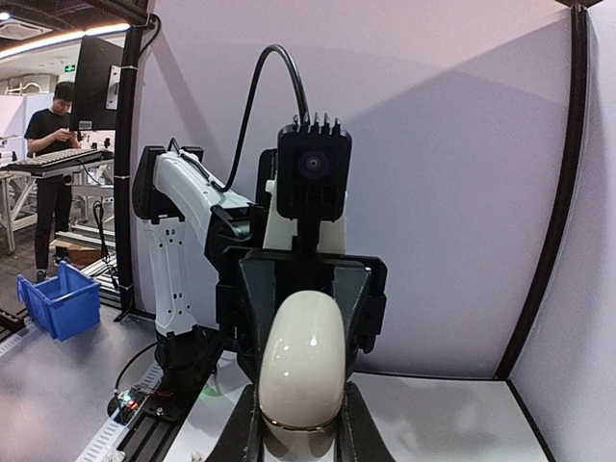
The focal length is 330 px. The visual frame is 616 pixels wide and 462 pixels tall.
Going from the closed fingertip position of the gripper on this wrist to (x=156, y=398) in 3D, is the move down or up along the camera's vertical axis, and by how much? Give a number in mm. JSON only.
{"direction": "down", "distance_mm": 263}

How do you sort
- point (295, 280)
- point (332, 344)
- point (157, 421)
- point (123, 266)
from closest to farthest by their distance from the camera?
point (332, 344) → point (295, 280) → point (157, 421) → point (123, 266)

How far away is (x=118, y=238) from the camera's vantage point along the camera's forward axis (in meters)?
0.738

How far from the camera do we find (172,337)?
50.7 cm

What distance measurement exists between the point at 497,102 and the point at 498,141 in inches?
3.32

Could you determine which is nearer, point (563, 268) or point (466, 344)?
point (563, 268)

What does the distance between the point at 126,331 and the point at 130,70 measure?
2.047 ft

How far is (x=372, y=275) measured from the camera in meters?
0.195

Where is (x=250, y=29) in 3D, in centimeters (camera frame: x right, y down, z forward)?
(-10.1, -42.0, 59.2)

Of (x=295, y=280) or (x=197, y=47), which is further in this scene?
(x=197, y=47)

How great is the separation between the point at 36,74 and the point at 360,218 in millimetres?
5829

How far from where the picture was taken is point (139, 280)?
78.1cm

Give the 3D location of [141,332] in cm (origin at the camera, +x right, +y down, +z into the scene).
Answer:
(-39.0, 25.0, 72.7)

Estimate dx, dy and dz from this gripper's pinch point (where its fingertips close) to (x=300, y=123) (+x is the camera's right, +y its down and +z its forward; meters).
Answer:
(0.000, -0.104, 0.060)

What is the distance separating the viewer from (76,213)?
3.126 meters

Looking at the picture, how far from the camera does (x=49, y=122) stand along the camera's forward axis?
6.608 ft

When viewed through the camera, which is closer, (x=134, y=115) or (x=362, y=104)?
(x=362, y=104)

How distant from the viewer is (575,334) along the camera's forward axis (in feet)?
1.613

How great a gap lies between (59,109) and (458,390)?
302.7 centimetres

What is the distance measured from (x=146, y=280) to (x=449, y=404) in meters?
0.780

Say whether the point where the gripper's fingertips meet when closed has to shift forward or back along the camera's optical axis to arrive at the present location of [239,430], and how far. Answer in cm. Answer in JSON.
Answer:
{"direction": "back", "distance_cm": 2.7}

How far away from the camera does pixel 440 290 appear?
68.4 centimetres

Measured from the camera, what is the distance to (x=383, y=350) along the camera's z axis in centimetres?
74.1

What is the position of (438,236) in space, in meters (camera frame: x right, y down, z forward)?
(0.294, 0.010, 0.655)

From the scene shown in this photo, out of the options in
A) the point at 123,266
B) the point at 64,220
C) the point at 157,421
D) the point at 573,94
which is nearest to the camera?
the point at 157,421

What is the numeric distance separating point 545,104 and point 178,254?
0.803 m

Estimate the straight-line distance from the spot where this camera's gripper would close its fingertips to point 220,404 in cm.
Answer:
55.9
